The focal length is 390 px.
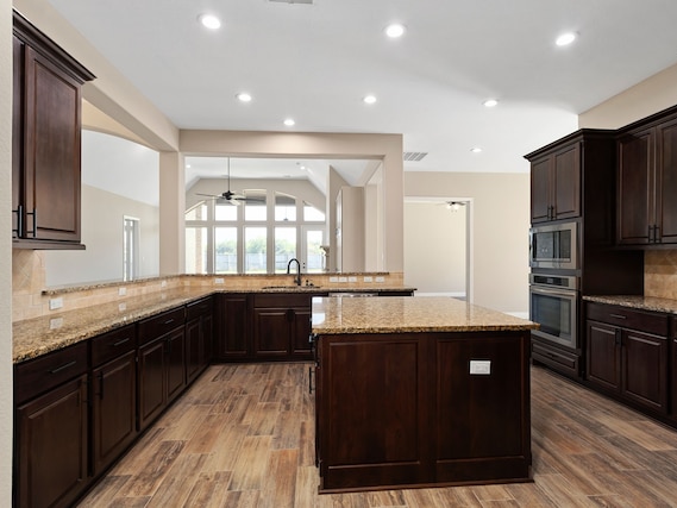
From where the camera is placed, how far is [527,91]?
3739 millimetres

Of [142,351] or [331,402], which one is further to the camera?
[142,351]

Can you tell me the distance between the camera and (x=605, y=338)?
3293 mm

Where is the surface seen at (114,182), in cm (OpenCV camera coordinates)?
(-443, -142, 770)

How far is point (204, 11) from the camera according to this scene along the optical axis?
2537 mm

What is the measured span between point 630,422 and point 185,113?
5.04 m

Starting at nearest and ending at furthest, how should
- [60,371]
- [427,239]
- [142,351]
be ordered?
[60,371] < [142,351] < [427,239]

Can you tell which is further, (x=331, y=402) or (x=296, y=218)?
(x=296, y=218)

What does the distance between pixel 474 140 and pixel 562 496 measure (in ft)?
14.7

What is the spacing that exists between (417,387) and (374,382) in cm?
23

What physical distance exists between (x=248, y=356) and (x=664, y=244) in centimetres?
409

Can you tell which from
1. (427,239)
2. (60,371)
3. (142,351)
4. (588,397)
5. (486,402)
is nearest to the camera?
(60,371)

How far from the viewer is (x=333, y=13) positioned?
2.54 meters

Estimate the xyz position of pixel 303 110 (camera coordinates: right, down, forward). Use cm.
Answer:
(-37, -156, 418)

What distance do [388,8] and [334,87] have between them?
3.96 ft

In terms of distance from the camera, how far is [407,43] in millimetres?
2889

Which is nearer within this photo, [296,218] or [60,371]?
[60,371]

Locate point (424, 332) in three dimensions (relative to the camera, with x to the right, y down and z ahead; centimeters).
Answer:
(46, 42, 205)

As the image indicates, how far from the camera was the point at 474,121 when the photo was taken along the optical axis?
182 inches

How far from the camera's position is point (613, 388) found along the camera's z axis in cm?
321

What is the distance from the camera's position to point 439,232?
1047cm

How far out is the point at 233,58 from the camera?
10.3 ft

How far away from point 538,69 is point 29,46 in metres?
3.55
